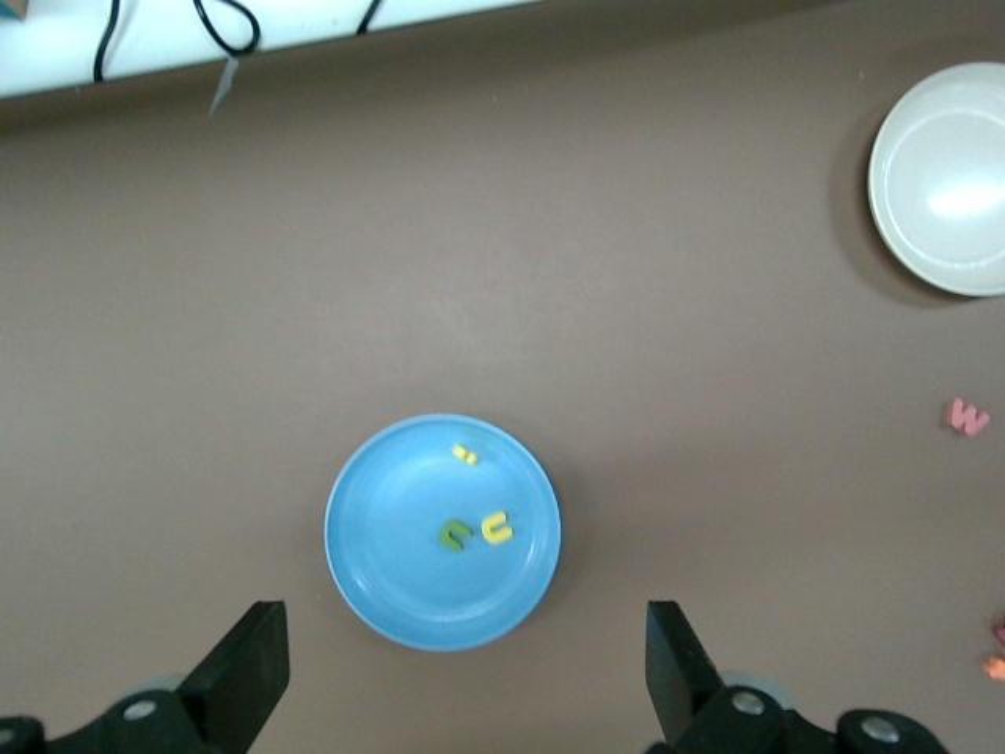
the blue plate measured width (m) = 0.198
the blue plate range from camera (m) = 0.529
